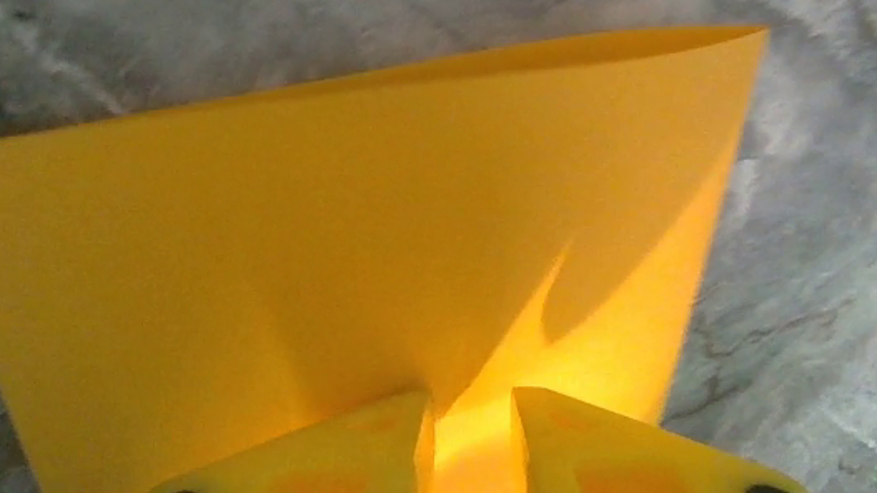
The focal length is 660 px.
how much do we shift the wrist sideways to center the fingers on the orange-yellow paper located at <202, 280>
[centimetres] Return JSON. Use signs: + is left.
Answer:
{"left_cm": 2.7}
